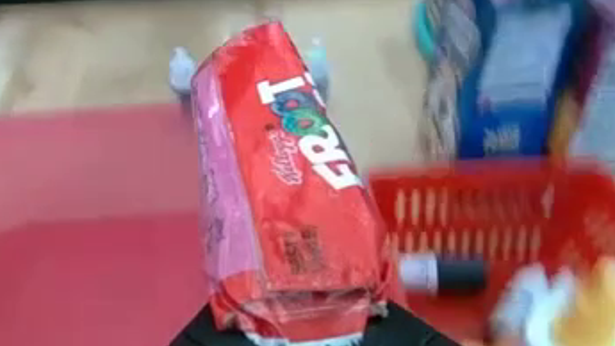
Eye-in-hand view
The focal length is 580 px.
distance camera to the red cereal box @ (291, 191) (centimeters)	8.7
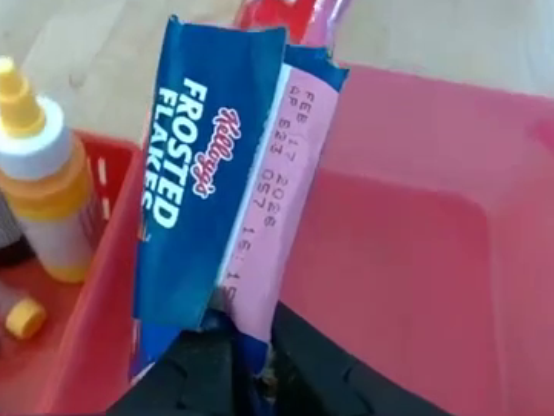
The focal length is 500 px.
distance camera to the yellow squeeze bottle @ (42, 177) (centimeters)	16.0
